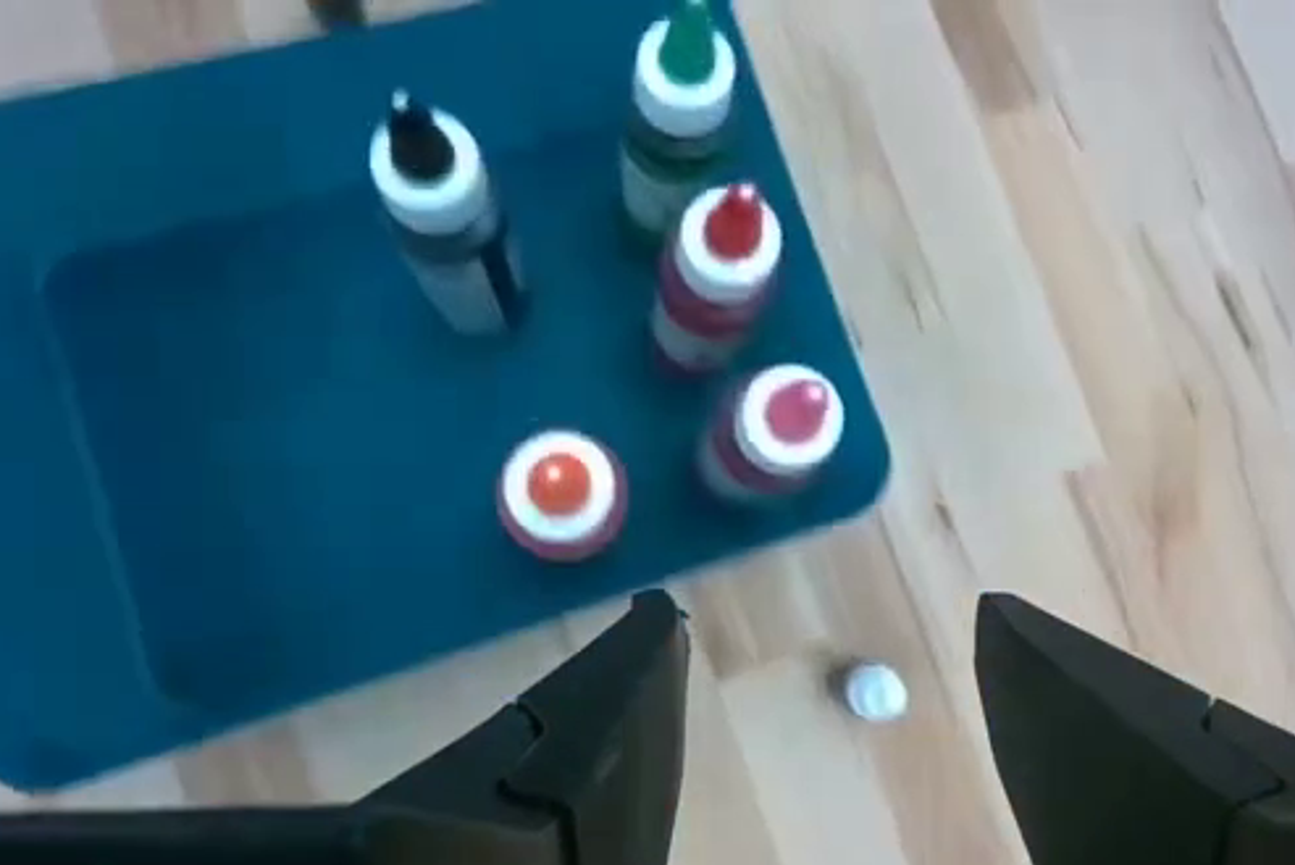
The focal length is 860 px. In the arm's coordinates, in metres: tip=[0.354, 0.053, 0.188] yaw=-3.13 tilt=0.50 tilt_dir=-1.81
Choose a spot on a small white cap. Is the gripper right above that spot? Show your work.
Small white cap: pixel (873, 687)
Going straight down, the gripper lands at: (706, 601)
Error right in the image ~ 0.052 m
Error up in the image ~ -0.028 m
Image right, in the arm's axes = (cos(yaw), sin(yaw)) = (cos(-3.13), sin(-3.13)) = (-1.000, -0.012)
Image up, in the arm's axes = (-sin(yaw), cos(yaw)) = (0.012, -1.000)
Move = error right * image right + error up * image up = 0.052 * (-1.000, -0.012) + (-0.028) * (0.012, -1.000) = (-0.052, 0.027) m
Goal = tip + move = (0.354, 0.053) + (-0.052, 0.027) = (0.302, 0.080) m
Length of the move = sqrt((-0.052)**2 + 0.027**2) = 0.059 m
Lined up (within 0.02 m)? 0.059 >= 0.02, so no
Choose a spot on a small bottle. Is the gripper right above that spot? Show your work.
Small bottle: pixel (424, 153)
Going straight down, the gripper lands at: (706, 601)
Error right in the image ~ -0.078 m
Error up in the image ~ 0.110 m
Image right, in the arm's axes = (cos(yaw), sin(yaw)) = (cos(-3.13), sin(-3.13)) = (-1.000, -0.012)
Image up, in the arm's axes = (-sin(yaw), cos(yaw)) = (0.012, -1.000)
Move = error right * image right + error up * image up = -0.078 * (-1.000, -0.012) + 0.110 * (0.012, -1.000) = (0.079, -0.109) m
Goal = tip + move = (0.354, 0.053) + (0.079, -0.109) = (0.433, -0.056) m
Length of the move = sqrt(0.079**2 + (-0.109)**2) = 0.135 m
Lined up (within 0.02 m)? 0.135 >= 0.02, so no
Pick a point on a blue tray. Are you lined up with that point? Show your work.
Blue tray: pixel (214, 432)
Going straight down, the gripper lands at: (706, 601)
Error right in the image ~ -0.168 m
Error up in the image ~ 0.057 m
Image right, in the arm's axes = (cos(yaw), sin(yaw)) = (cos(-3.13), sin(-3.13)) = (-1.000, -0.012)
Image up, in the arm's axes = (-sin(yaw), cos(yaw)) = (0.012, -1.000)
Move = error right * image right + error up * image up = -0.168 * (-1.000, -0.012) + 0.057 * (0.012, -1.000) = (0.169, -0.055) m
Goal = tip + move = (0.354, 0.053) + (0.169, -0.055) = (0.523, -0.002) m
Length of the move = sqrt(0.169**2 + (-0.055)**2) = 0.178 m
Lined up (within 0.02 m)? 0.178 >= 0.02, so no
